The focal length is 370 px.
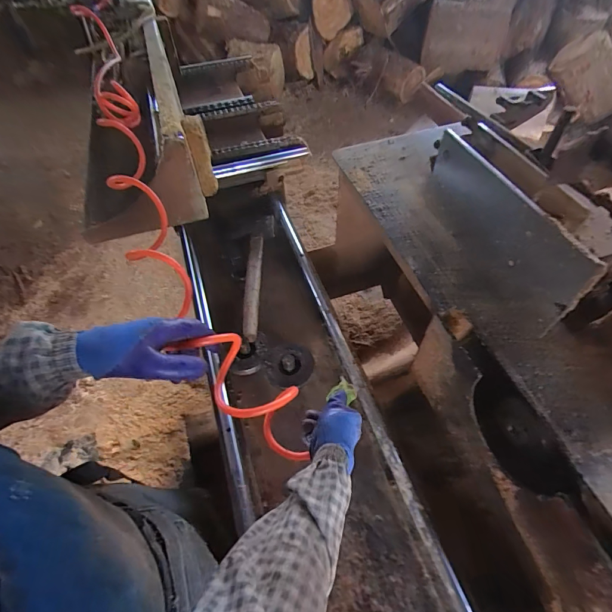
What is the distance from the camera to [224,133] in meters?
1.28

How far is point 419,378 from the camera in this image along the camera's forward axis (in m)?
0.88

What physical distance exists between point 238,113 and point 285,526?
122.1 cm

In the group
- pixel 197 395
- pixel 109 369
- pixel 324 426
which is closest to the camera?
pixel 109 369

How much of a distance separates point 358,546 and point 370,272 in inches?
36.03

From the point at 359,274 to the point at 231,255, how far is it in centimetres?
53.3

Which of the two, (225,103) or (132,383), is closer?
(225,103)

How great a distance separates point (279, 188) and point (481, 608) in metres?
1.15

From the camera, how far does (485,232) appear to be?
718mm

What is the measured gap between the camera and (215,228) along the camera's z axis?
113.5cm

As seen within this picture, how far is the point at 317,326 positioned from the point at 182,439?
89.6 centimetres

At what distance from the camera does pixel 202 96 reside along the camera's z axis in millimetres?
1439

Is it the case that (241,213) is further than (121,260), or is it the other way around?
(121,260)

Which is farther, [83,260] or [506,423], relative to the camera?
[83,260]

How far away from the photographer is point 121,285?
201.5cm

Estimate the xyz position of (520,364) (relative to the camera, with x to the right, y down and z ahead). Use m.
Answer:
(0.384, 0.105, 0.654)

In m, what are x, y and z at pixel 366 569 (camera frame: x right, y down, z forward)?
(0.100, 0.437, 0.607)

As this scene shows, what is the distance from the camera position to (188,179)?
78.1cm

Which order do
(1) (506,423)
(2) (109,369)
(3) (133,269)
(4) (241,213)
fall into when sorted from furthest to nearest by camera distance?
(3) (133,269) > (4) (241,213) > (1) (506,423) > (2) (109,369)

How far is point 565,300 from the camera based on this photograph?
0.57 metres

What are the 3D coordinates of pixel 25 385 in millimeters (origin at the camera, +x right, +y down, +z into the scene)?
(-284, 80, 370)

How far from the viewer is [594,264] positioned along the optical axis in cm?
50.3

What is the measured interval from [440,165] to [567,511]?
64.9 cm
